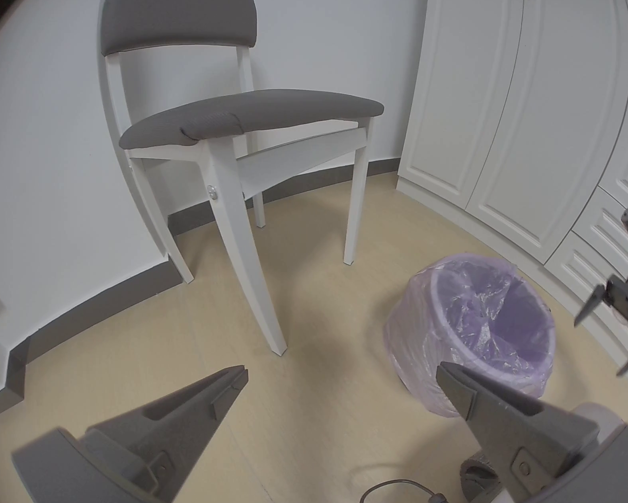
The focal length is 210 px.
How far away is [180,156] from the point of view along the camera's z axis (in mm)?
175

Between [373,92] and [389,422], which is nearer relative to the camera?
[389,422]

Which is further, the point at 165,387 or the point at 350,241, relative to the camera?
the point at 350,241

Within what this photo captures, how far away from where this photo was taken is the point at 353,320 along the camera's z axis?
1.565 feet

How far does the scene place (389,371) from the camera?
377mm

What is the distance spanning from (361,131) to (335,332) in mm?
432

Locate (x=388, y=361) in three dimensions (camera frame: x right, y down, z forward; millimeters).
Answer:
(159, 240, 392)

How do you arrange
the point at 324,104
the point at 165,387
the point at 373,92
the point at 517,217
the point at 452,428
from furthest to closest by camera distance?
1. the point at 373,92
2. the point at 517,217
3. the point at 165,387
4. the point at 452,428
5. the point at 324,104

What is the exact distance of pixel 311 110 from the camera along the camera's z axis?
7.42 inches

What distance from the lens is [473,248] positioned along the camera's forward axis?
2.265ft

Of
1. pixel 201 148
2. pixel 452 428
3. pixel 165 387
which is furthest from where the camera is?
pixel 165 387

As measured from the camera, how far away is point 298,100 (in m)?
0.18

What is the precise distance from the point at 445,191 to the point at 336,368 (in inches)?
33.34

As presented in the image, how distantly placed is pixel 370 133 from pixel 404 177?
68.3cm

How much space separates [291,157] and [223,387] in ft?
0.74

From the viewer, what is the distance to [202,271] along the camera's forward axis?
0.61 meters

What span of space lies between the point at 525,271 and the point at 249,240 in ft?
3.20

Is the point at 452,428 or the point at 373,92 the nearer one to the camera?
the point at 452,428

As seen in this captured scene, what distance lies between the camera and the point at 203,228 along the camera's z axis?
78.9 centimetres

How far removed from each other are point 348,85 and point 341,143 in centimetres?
74.4

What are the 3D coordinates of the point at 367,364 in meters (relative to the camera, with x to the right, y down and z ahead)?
(0.111, 0.241, 0.392)

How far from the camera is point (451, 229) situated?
0.78 meters

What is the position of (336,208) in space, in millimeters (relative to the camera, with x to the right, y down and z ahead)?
(95, -186, 882)
